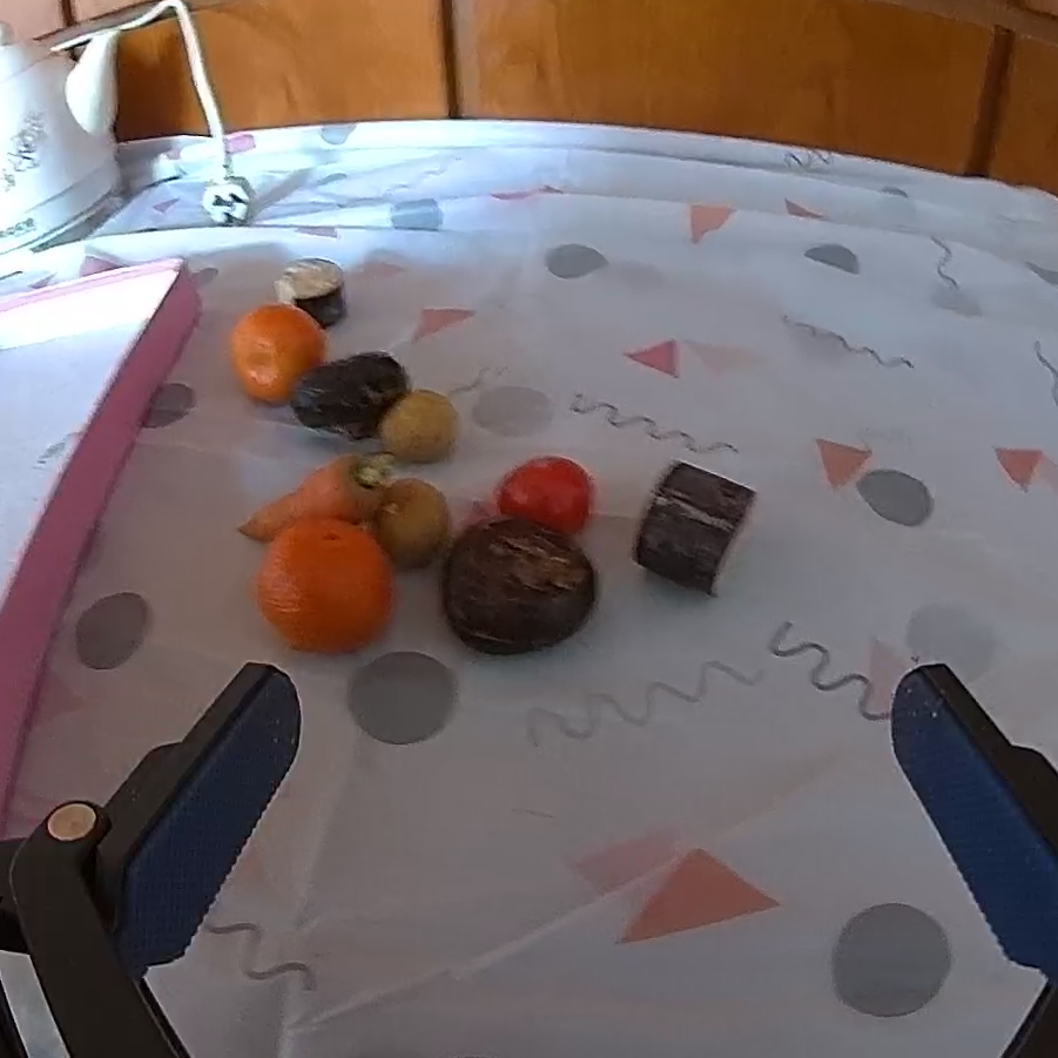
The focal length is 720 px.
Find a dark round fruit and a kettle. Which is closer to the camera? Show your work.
Dark round fruit: at (514, 580), depth ≈ 19.7 cm
Kettle: at (32, 167), depth ≈ 38.2 cm
Compare the depths: 19.7 < 38.2
Closer to the camera: dark round fruit
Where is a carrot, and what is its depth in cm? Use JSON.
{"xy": [345, 490], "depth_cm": 20.7}
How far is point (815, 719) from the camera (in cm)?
18.6
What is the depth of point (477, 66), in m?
0.465
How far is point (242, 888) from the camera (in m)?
0.139
